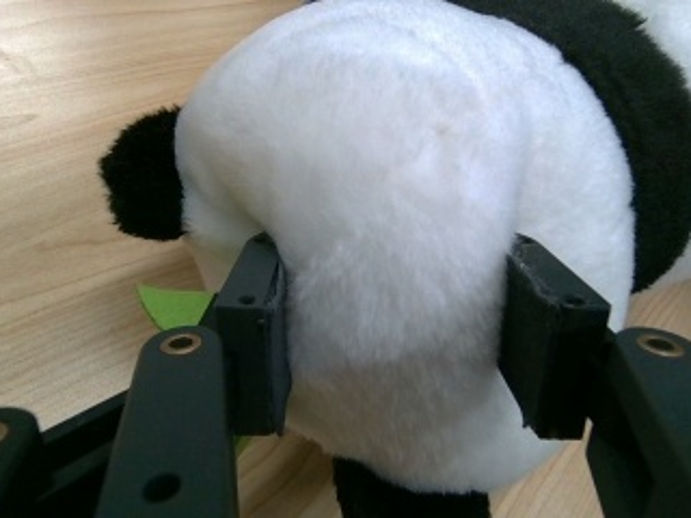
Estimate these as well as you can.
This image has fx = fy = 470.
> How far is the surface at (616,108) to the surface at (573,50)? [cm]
About 1.8 centimeters
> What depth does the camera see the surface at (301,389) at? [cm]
About 9.2 centimeters
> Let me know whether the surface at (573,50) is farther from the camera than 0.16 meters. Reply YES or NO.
NO
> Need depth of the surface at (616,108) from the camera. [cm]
About 11.4 centimeters
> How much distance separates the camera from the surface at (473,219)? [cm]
About 9.2 centimeters
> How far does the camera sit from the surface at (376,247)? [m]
About 0.091 meters
